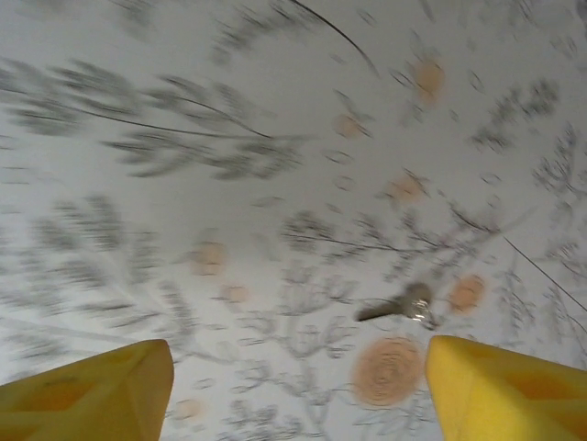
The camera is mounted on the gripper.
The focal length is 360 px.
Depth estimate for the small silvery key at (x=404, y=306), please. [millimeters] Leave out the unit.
171

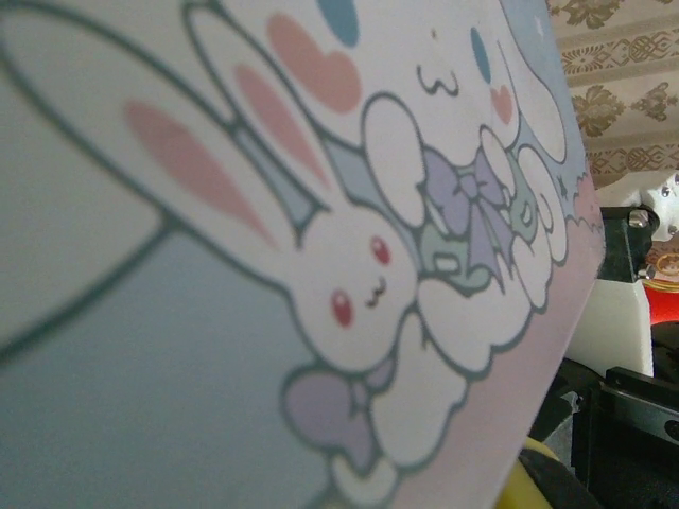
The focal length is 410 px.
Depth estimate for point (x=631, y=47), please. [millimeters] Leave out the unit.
536

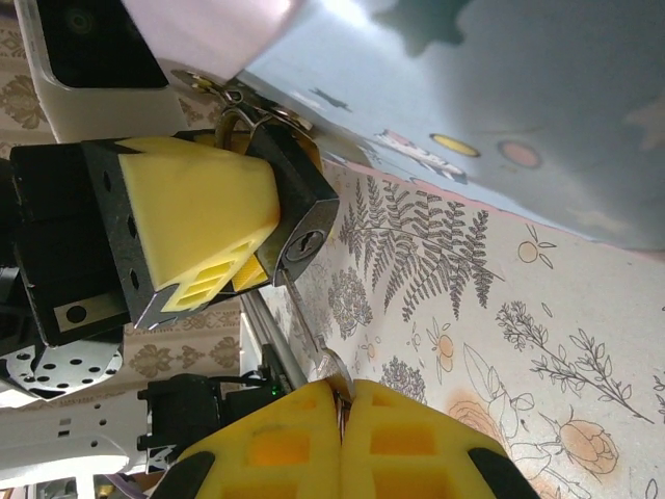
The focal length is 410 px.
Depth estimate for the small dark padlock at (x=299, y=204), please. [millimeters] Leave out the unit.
96

